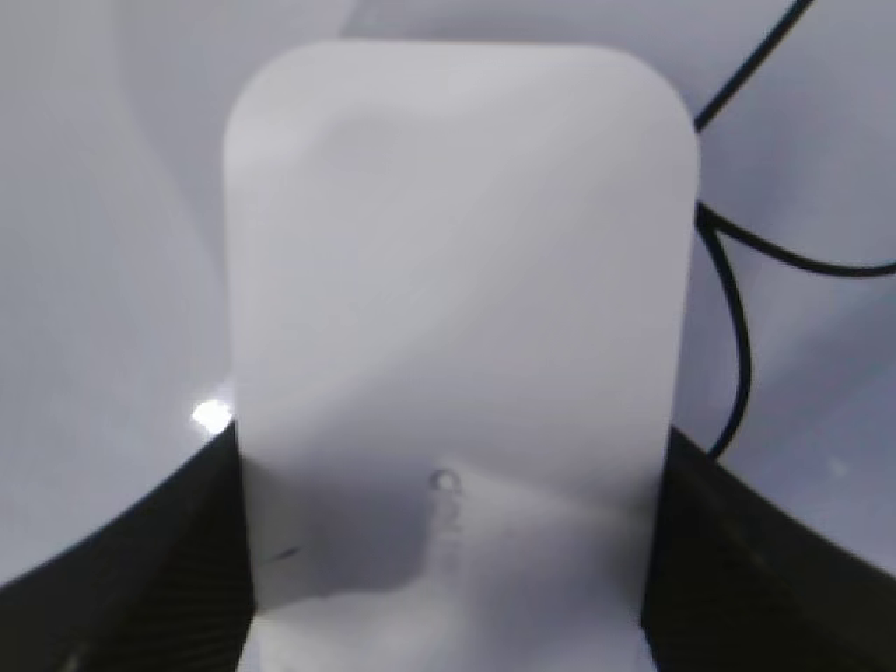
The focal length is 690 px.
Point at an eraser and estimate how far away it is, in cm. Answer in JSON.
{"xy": [455, 280], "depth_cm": 9.0}
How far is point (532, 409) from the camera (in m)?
0.094
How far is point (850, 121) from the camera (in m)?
0.115
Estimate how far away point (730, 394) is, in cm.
13.4
